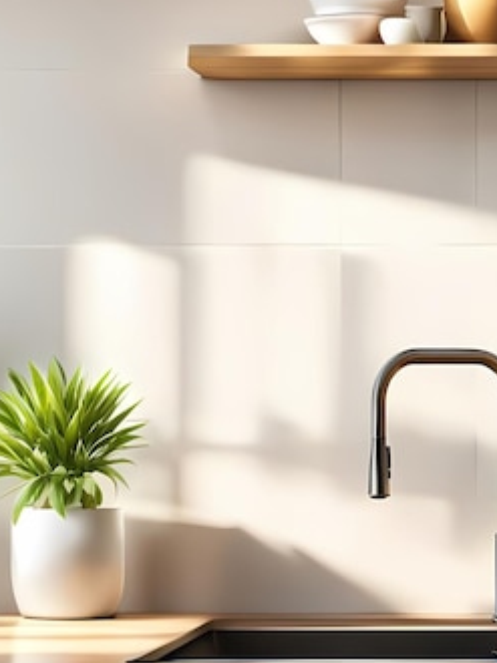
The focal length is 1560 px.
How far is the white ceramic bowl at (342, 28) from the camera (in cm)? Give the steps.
Edge pixels: (306, 29), (378, 29)
Physical size ≈ 9.8 cm
Size in pixels = 378 - 306 = 72 px
Distance from the camera = focal length · physical size / size in pixels = 1560 · 9.8 / 72 = 212.3 cm
